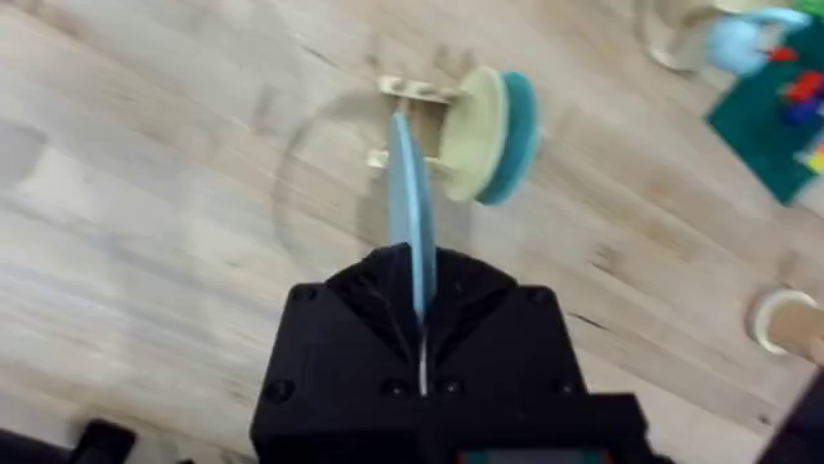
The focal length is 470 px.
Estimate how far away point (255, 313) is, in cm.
46.6
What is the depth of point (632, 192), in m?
0.511
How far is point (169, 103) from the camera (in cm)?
41.0
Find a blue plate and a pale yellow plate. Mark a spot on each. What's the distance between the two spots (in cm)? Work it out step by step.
Blue plate: at (522, 130), depth ≈ 36.4 cm
Pale yellow plate: at (473, 130), depth ≈ 39.6 cm
Difference in the image plane ≈ 3.5 cm
Depth difference = 39.6 − 36.4 = 3.2 cm
Total distance = √(difference in the image plane² + depth difference²) = √(3.5² + 3.2²) = 4.7 cm
